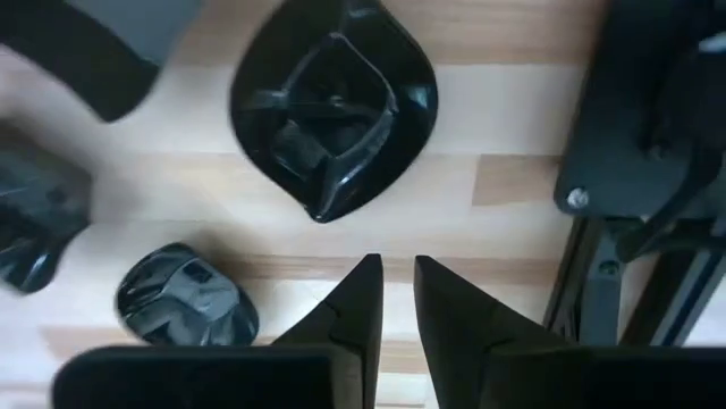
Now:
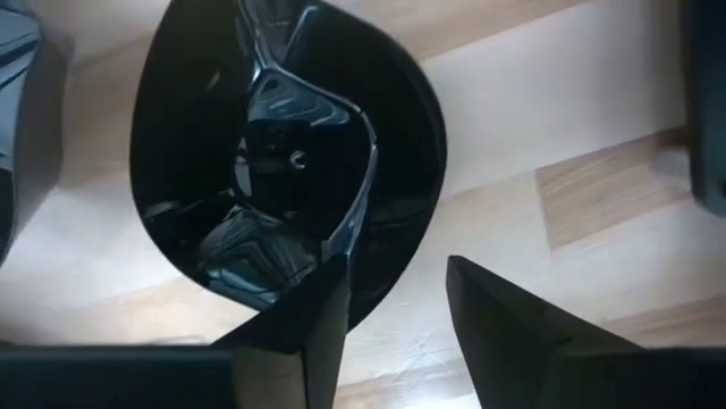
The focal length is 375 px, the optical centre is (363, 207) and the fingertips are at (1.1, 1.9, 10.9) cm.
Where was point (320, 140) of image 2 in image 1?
[355, 91]
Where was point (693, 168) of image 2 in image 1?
[557, 181]
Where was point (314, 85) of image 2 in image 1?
[363, 57]
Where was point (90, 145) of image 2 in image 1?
[195, 43]
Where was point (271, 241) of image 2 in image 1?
[305, 144]
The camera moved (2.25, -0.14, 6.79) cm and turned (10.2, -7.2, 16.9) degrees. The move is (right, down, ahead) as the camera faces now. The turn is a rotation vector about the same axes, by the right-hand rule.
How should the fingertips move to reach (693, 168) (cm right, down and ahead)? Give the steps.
In image 1: (557, 181)
Lens distortion: small
Corrected for the turn = (557, 181) rotated by (-10.2, 7.2, -16.9) degrees = (611, 181)
Disparity in x = 611 - 693 = -82 px
Pixels from centre = 611 - 363 = 248 px
Depth = (focal length * move right - pixels from centre * move ahead) / disparity = (375 * 2.25 - 248 * 6.79) / (-82) = (843.75 - 1683.92) / (-82) = -840.17 / (-82) = 10.2 cm
Right of the camera = (x - centre x) * depth / focal length = (693 - 363) * 10.2 / 375 = 9.0 cm
Down from the camera = (y - centre y) * depth / focal length = (168 - 207) * 10.2 / 375 = -1.1 cm
From the fingertips = (right, down, depth) - fingertips = (9.0, -1.1, 10.2) - (1.1, 1.9, 10.9) = (7.9, -3.0, -0.7) cm
Would closing now pinch that exact spot? no
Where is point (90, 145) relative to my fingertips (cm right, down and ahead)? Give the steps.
In image 1: (195, 43)
Lens distortion: small
Corrected for the turn = (195, 43) rotated by (-10.2, 7.2, -16.9) degrees = (228, 166)
Disparity in x = 228 - 90 = 138 px
Pixels from centre = 228 - 363 = -135 px
Depth = (focal length * move right - pixels from centre * move ahead) / disparity = (375 * 2.25 - (-135) * 6.79) / 138 = (843.75 - (-916.65)) / 138 = 1760.4 / 138 = 12.8 cm
Right of the camera: about -9.5 cm
Down from the camera: about -2.1 cm
From the fingertips = (right, down, depth) - fingertips = (-9.5, -2.1, 12.8) - (1.1, 1.9, 10.9) = (-10.6, -4.0, 1.9) cm
Would closing now pinch that exact spot? no
